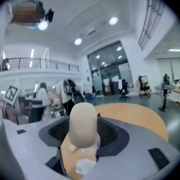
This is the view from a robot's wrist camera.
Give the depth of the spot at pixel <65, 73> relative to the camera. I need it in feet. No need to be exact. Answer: 13
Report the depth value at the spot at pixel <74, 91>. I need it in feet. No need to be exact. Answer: 4
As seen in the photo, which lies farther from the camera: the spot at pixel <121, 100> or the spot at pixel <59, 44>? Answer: spot at pixel <59, 44>
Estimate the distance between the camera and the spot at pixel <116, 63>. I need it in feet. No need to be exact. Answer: 13
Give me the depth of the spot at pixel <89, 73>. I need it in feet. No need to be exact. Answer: 16
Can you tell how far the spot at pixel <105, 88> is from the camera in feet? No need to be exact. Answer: 15
